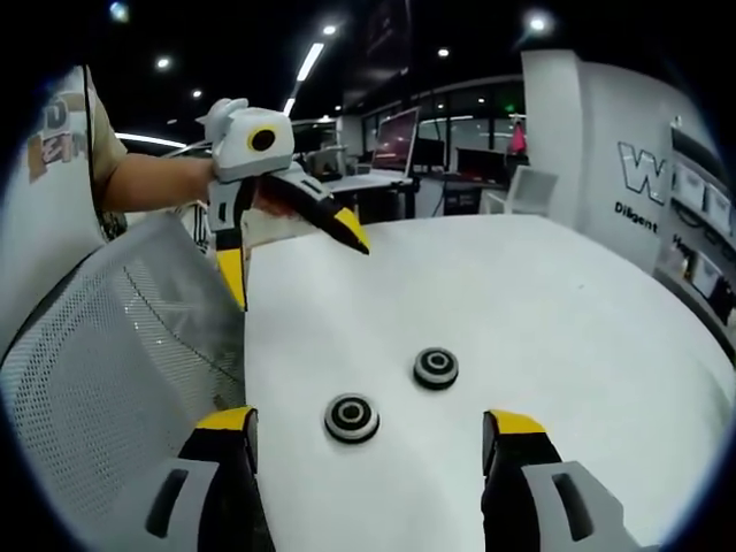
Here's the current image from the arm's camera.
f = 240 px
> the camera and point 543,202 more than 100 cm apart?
yes
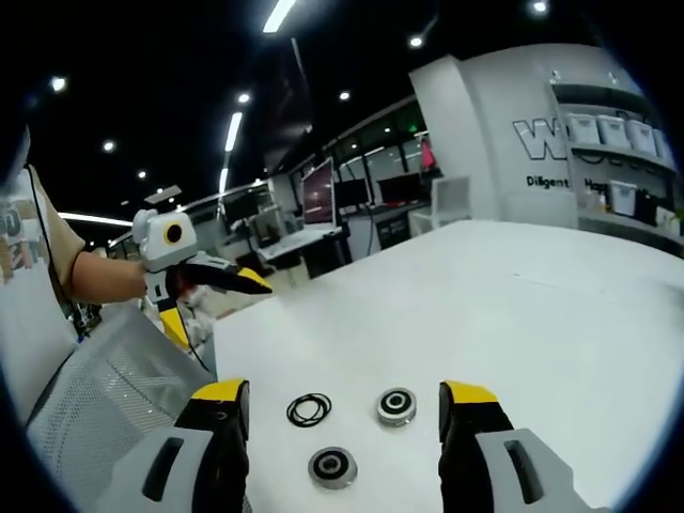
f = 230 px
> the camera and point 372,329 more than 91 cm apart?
no
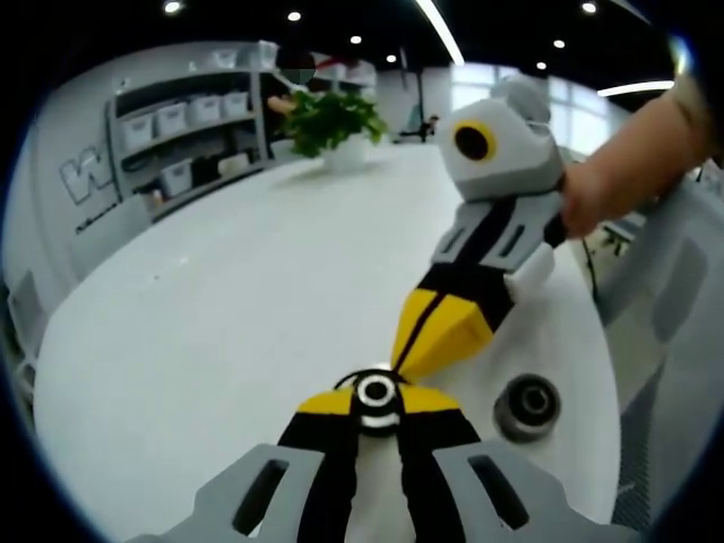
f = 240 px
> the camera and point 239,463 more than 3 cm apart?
yes
